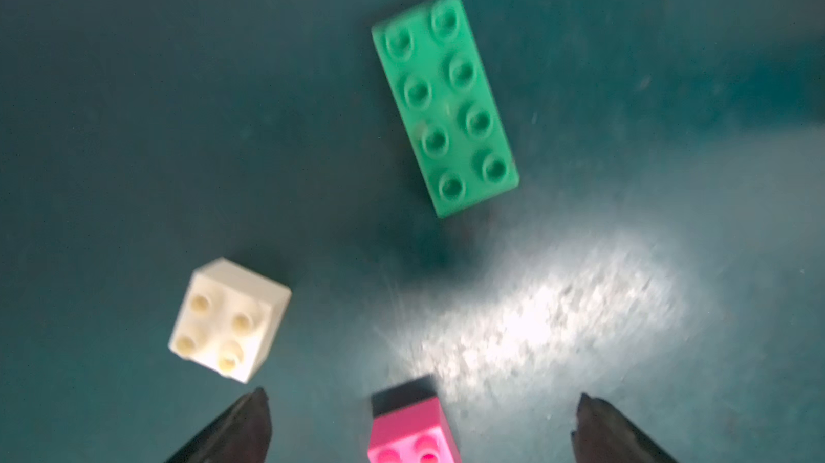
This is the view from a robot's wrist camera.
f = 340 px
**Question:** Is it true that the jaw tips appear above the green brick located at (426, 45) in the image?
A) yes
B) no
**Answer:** B

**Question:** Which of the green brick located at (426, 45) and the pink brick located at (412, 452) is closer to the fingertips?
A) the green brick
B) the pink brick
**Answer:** B

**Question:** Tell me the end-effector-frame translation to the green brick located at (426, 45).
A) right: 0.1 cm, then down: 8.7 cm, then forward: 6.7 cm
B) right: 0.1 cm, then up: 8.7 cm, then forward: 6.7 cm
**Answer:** B

